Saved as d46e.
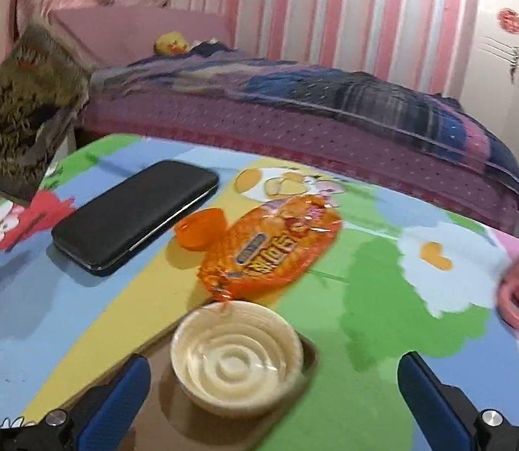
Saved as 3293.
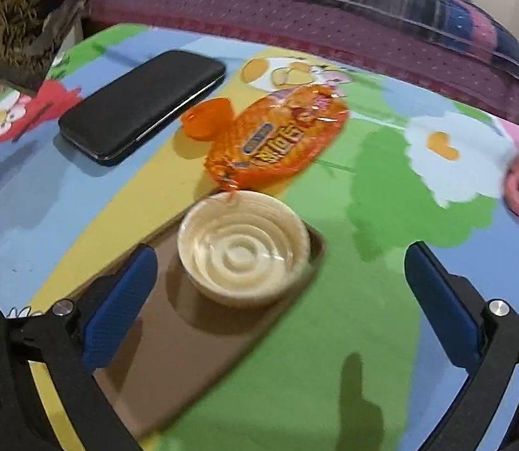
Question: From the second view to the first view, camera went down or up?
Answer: up

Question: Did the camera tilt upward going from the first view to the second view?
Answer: no

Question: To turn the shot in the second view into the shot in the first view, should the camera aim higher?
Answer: yes

